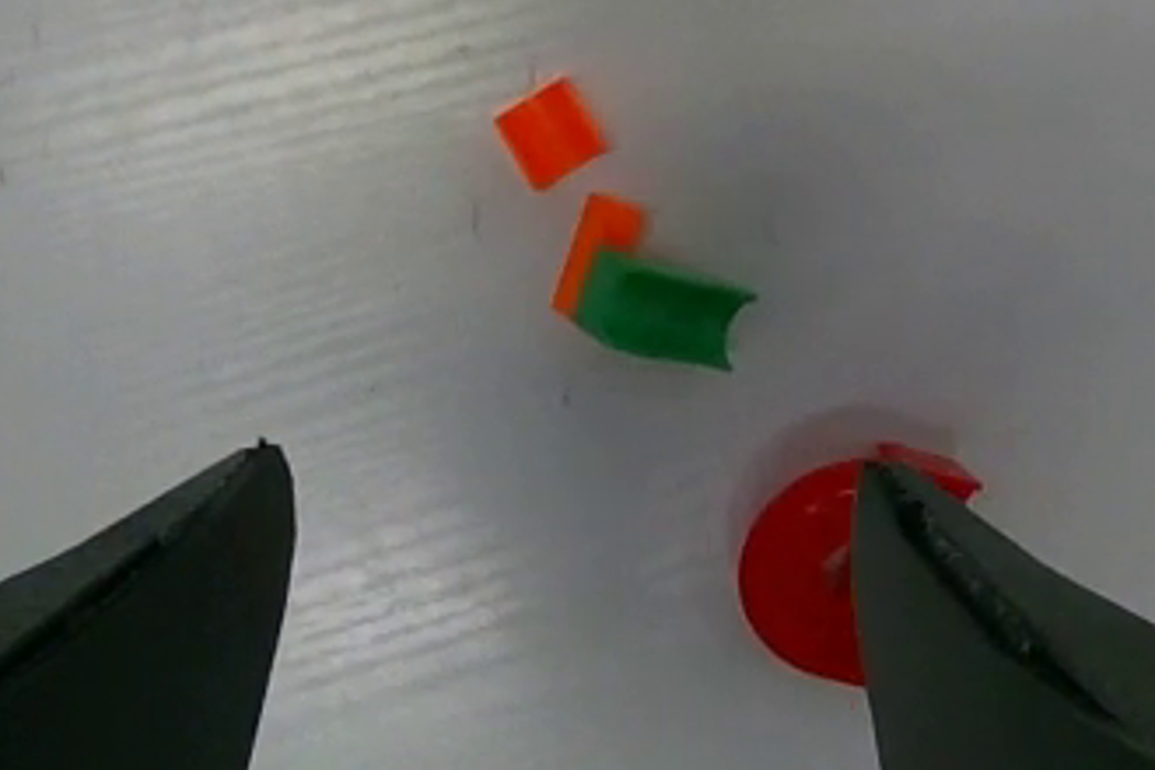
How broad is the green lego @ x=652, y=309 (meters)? Roughly 0.016 meters.
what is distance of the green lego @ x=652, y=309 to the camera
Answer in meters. Roughly 0.251 meters.
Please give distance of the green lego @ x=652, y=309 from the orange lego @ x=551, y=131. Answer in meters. Roughly 0.039 meters.
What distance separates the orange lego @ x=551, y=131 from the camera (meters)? Roughly 0.257 meters.
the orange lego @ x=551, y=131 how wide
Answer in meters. Roughly 0.017 meters.
